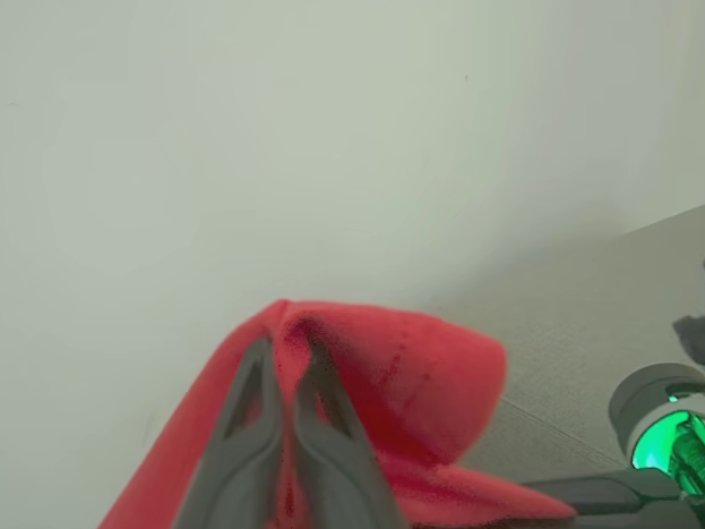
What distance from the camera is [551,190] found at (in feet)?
3.839

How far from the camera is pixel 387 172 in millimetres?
844

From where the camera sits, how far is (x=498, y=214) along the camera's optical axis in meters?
1.068

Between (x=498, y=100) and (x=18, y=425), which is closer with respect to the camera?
(x=18, y=425)

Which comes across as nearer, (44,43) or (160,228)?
(44,43)

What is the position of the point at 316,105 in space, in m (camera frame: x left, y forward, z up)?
(0.048, 0.722, 0.206)

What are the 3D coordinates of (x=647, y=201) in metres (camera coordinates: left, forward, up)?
(-0.764, 1.511, 0.164)

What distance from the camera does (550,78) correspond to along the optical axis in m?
1.050

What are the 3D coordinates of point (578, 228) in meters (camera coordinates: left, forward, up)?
(-0.507, 1.303, 0.081)

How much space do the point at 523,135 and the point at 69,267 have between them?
0.811m

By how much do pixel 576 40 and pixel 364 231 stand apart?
1.907 ft

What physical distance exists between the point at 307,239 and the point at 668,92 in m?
1.091

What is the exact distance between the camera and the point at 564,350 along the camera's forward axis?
58.3 centimetres

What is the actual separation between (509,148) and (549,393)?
0.604 meters

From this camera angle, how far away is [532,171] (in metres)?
1.103

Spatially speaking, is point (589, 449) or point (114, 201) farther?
point (114, 201)

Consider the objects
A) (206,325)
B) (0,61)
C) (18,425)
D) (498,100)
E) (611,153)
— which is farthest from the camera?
(611,153)

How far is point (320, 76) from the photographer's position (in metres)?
0.714

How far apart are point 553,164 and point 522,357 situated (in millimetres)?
679

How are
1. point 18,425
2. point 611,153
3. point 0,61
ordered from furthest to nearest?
point 611,153 → point 18,425 → point 0,61

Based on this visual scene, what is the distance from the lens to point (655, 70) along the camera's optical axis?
1.311 meters

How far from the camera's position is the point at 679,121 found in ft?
4.853

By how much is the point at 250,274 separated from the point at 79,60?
32.9cm
